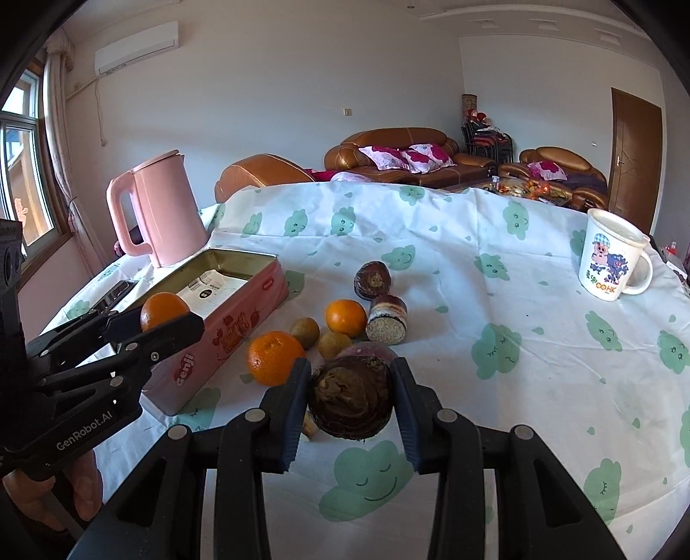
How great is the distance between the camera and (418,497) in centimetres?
12.0

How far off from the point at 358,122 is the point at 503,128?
2.468 meters

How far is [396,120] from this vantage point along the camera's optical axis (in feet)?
9.194

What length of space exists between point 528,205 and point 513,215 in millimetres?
37

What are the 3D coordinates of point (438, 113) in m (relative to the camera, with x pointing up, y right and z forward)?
(2.724, 1.332, 3.073)

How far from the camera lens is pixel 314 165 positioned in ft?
8.309

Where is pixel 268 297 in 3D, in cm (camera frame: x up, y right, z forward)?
(0.0, -8.4, 27.0)

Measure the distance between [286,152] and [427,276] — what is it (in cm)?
254.7

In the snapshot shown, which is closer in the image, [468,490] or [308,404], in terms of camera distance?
[468,490]

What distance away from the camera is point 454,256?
1.043 ft

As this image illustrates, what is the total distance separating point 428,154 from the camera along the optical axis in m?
2.562

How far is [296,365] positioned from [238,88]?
8.838 ft

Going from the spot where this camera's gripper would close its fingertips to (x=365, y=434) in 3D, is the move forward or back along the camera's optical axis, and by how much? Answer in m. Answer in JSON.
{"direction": "back", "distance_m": 0.031}

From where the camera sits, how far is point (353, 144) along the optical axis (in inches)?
96.49

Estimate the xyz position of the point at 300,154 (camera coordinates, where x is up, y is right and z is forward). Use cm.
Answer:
(145.3, -49.1, 239.0)

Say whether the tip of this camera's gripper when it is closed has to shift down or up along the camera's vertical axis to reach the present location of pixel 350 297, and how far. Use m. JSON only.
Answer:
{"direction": "up", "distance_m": 0.036}

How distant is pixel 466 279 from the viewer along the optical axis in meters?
0.276

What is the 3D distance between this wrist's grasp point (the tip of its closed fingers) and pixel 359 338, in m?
0.102

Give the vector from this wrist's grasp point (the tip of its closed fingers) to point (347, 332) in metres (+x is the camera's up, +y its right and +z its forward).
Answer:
(0.006, -0.002, 0.094)

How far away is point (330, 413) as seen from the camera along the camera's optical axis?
0.098 meters

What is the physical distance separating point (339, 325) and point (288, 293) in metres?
0.102

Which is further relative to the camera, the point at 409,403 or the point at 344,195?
the point at 344,195

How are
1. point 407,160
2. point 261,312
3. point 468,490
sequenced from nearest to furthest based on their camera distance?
1. point 468,490
2. point 261,312
3. point 407,160

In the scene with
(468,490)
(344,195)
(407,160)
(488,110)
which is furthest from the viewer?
(488,110)

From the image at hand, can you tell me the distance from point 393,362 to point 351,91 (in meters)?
3.220

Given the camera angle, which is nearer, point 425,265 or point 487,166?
point 425,265

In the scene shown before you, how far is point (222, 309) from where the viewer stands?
21.9 centimetres
